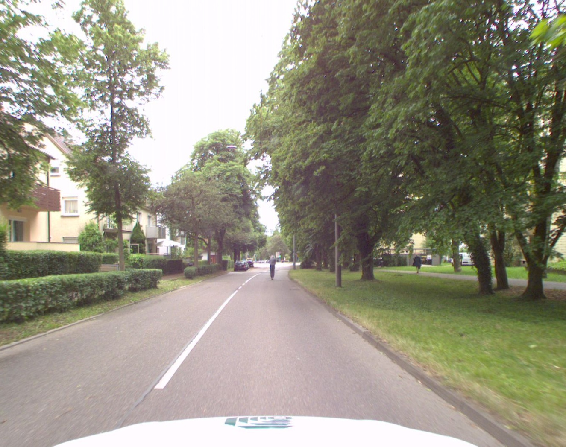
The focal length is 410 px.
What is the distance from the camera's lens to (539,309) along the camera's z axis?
11364 millimetres

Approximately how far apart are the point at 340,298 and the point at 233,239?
59.4 metres

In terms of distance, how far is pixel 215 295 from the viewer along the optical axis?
1734 cm

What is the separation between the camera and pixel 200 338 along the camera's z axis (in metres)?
7.84

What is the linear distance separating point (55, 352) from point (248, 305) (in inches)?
291

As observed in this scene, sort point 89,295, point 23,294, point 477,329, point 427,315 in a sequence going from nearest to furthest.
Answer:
1. point 477,329
2. point 23,294
3. point 427,315
4. point 89,295

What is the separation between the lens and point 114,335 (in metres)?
8.00

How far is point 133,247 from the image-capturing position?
36.6 meters

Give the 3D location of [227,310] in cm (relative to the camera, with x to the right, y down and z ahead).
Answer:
(-172, 261, 1234)

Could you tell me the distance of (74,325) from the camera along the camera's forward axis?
9.28 metres

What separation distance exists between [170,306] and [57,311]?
3.71 m

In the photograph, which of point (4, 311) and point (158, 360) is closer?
point (158, 360)

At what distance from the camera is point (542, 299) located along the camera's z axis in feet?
46.1

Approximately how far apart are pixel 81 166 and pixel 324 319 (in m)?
10.8

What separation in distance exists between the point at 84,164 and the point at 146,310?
20.7 ft

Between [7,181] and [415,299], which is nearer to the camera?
[7,181]

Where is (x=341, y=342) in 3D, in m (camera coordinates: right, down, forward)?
(1.05, 2.17, 7.59)

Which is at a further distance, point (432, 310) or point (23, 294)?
point (432, 310)

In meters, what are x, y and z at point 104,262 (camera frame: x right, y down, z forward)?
(-11.42, 2.46, 25.36)

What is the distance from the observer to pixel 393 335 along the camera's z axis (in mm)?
7267

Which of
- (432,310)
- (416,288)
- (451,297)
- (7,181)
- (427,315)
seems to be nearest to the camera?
(7,181)

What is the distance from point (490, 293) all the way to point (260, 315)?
9.67 metres

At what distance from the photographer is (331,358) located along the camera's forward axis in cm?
631
